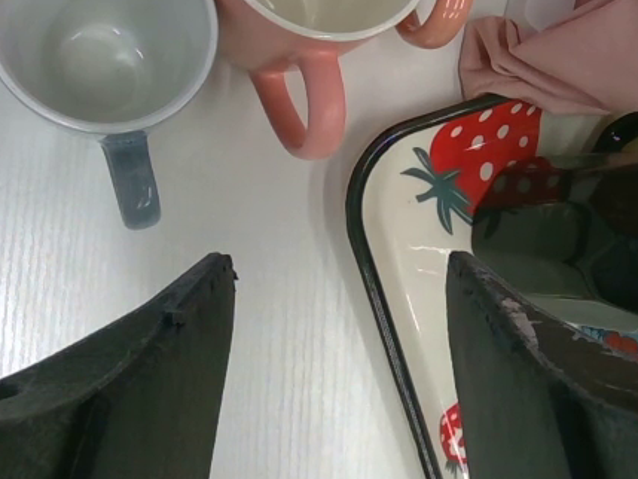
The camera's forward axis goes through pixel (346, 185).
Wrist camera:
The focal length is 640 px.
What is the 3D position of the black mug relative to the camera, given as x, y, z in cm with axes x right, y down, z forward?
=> [10.7, 1.7, 24.5]
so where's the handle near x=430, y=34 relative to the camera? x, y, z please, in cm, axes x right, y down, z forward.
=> [3.3, -5.9, 25.1]
